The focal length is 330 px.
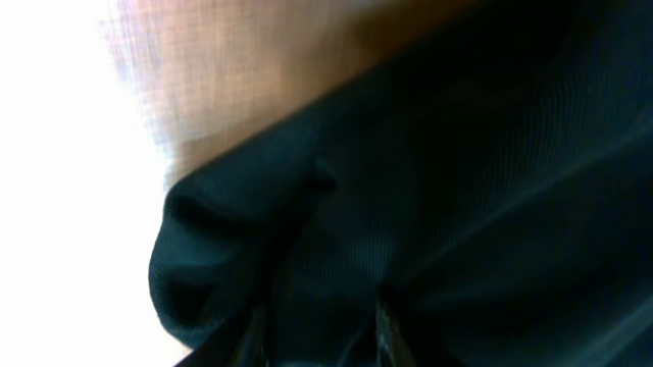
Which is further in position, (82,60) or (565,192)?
(565,192)

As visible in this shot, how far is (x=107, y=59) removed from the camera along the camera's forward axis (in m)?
0.07

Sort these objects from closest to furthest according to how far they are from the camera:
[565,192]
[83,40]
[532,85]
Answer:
[83,40] < [532,85] < [565,192]

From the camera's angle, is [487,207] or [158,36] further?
[487,207]

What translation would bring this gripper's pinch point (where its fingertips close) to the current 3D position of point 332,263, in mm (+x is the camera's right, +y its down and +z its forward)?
(2, -11, 2)

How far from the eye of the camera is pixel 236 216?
4.08 inches

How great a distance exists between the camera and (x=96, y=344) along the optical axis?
118 mm

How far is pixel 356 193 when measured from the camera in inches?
3.99

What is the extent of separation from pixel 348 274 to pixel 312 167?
1.36 inches

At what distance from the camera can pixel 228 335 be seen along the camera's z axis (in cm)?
6.5

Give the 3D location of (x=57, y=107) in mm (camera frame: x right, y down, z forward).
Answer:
(-63, -18, 76)

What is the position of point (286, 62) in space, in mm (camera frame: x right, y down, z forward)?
(-11, -32, 85)

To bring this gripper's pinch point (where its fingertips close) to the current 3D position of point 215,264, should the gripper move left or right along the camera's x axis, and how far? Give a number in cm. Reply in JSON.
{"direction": "left", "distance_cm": 3.4}

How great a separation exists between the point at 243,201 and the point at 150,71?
4.4 centimetres

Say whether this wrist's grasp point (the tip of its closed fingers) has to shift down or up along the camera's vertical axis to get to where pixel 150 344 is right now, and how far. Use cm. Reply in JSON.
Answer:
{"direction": "down", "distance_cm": 2.8}

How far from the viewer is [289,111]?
0.10 m

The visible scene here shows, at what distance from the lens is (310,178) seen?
0.11 meters

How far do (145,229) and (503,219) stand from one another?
0.12 meters

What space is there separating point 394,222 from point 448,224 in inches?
0.63

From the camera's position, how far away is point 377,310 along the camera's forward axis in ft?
0.31

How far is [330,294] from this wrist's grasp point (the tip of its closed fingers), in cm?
0.3

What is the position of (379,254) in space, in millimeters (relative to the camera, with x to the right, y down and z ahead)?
(15, 21, 98)

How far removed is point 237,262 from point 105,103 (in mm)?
55

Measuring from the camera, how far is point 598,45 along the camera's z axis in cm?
8.7

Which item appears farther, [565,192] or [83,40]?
[565,192]

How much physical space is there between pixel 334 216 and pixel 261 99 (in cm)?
4.0

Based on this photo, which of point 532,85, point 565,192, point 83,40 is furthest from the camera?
point 565,192
